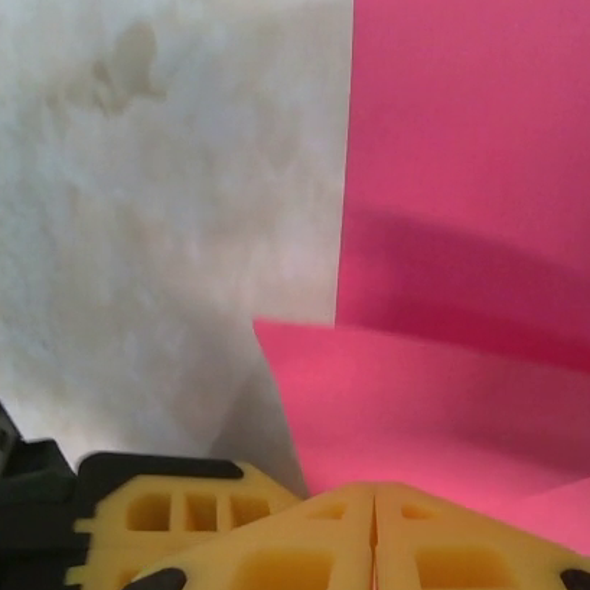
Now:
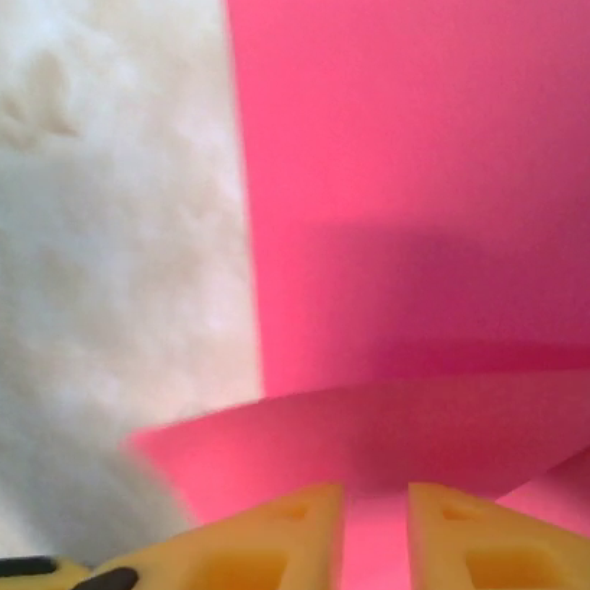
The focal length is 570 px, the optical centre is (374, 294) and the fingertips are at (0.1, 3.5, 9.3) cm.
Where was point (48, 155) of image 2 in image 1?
[133, 115]
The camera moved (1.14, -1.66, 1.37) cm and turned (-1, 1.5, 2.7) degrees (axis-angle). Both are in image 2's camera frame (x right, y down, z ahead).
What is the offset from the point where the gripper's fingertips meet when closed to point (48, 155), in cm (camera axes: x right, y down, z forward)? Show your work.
Match in image 1: (133, 115)
Lens distortion: small
Without the rotation = (133, 115) rotated by (1, -1.5, -2.7) degrees = (105, 114)
Disparity in x = 105 - 48 = 57 px
Pixels from centre = 105 - 374 = -269 px
Depth = (focal length * move right - pixels from centre * move ahead) / disparity = (570 * 1.14 - (-269) * 1.37) / 57 = (649.8 - (-368.53)) / 57 = 1018.33 / 57 = 17.9 cm
Right of the camera ≈ -10.4 cm
Down from the camera ≈ -4.4 cm
Offset = (right, down, depth) - fingertips = (-10.4, -4.4, 17.9) - (0.1, 3.5, 9.3) = (-10.5, -7.9, 8.6) cm
Would closing now pinch that exact spot? no
